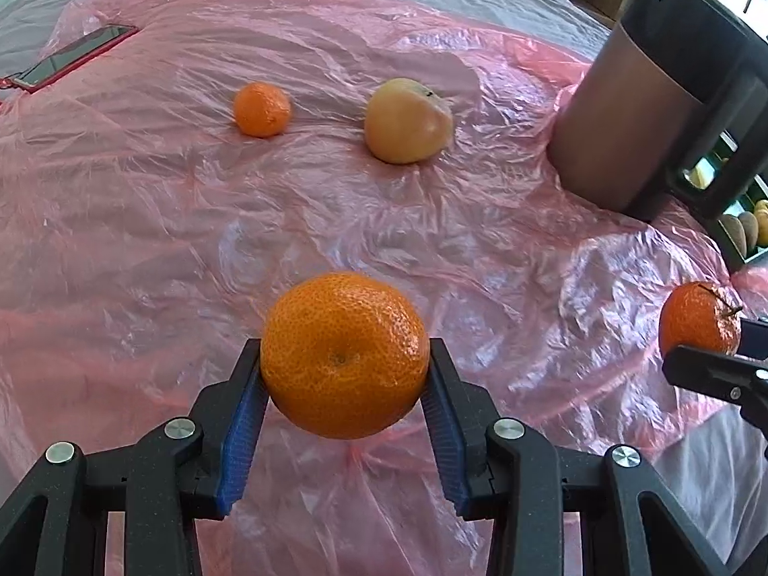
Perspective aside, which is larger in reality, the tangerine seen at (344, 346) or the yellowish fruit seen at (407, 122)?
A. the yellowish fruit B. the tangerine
A. the yellowish fruit
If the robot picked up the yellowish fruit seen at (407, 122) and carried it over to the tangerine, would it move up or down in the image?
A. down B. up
A. down
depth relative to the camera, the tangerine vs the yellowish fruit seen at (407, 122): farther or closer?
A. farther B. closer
B. closer
